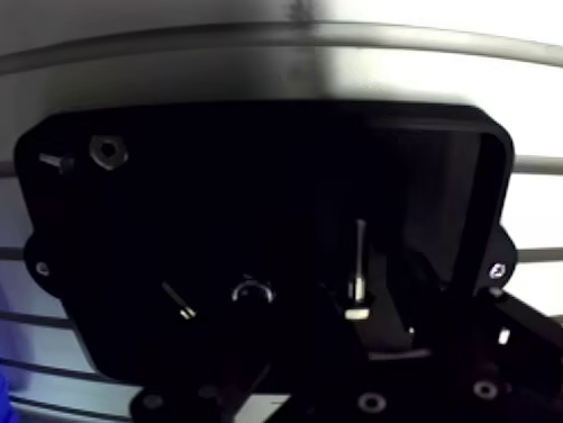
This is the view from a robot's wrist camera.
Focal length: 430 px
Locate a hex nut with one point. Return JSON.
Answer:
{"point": [108, 150]}
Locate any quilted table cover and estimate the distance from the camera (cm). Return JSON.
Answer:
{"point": null, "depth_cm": null}
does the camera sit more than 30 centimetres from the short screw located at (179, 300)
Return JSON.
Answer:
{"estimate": false}
